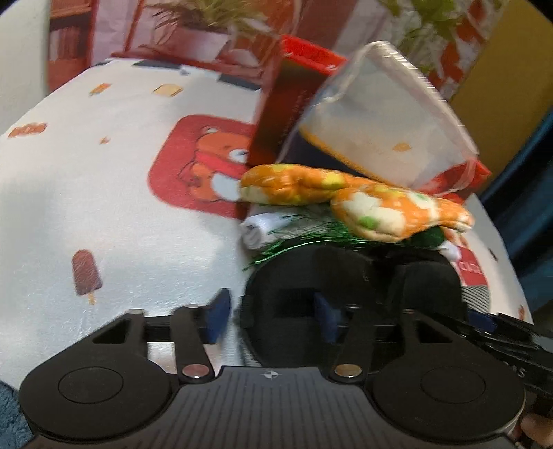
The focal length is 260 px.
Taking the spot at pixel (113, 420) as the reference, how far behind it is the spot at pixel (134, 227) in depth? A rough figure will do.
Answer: 140 mm
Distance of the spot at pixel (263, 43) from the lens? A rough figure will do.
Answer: 492 mm
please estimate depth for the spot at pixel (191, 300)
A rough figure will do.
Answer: 159 mm
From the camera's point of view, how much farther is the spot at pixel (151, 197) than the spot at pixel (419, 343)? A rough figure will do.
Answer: 134 mm
